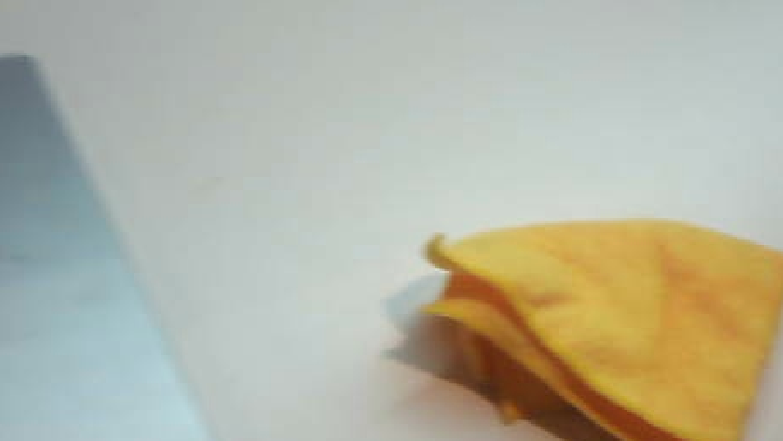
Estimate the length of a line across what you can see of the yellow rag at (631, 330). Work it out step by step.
True size ≈ 14.3 cm
Endpoints: (439, 266), (760, 373)
Apparent size = √((760 − 439)² + (373 − 266)²) = 338 px
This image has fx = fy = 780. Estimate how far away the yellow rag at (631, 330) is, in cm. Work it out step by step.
Depth = focal length × true size / apparent size = 780 × 14.3 / 338 = 33.0 cm
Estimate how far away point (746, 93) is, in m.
0.560
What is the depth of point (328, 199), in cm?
38.1
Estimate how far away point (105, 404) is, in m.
0.261
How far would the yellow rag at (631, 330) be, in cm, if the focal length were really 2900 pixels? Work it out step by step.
Depth = focal length × true size / apparent size = 2900 × 14.3 / 338 = 122.7 cm
